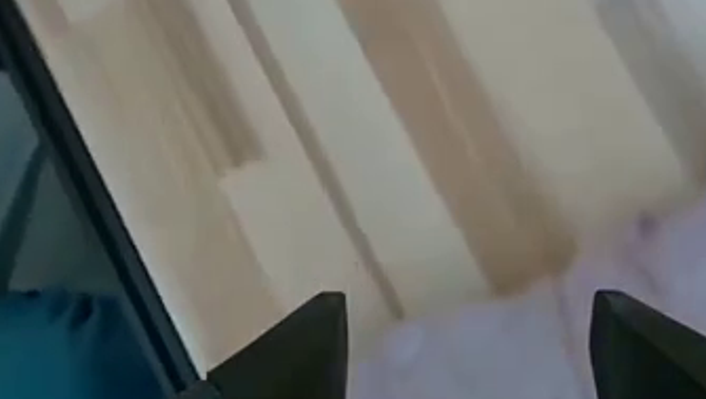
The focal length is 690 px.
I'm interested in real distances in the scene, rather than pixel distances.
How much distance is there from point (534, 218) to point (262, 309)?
0.430 ft

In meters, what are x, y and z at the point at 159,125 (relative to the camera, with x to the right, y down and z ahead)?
(-0.091, -0.035, 0.334)

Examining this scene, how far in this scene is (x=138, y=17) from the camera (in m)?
0.34

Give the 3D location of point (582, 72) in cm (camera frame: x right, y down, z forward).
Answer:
(9.3, -5.1, 27.1)

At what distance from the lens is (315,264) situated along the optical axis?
31.2 cm

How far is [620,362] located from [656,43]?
0.687ft

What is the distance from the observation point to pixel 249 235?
0.32 metres

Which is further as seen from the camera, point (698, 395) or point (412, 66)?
point (412, 66)

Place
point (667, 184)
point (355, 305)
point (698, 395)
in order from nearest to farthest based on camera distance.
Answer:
point (698, 395)
point (667, 184)
point (355, 305)

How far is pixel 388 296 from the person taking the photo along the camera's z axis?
0.30 meters

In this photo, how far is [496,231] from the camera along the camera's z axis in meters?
0.28

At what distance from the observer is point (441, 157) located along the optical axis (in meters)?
0.29

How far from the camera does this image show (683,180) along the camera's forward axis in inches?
10.27

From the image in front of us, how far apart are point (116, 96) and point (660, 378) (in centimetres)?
31.1

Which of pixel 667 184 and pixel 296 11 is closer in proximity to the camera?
pixel 667 184

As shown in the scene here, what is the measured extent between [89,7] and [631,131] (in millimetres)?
259

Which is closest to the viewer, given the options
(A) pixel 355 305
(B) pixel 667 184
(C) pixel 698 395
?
(C) pixel 698 395

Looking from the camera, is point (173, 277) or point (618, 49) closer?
point (618, 49)

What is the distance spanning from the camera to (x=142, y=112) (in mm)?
336

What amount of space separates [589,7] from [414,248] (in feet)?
0.40

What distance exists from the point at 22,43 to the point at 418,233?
0.732 ft

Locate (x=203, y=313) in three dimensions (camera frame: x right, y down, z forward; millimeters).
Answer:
(-70, 54, 331)

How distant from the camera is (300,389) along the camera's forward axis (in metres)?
0.08
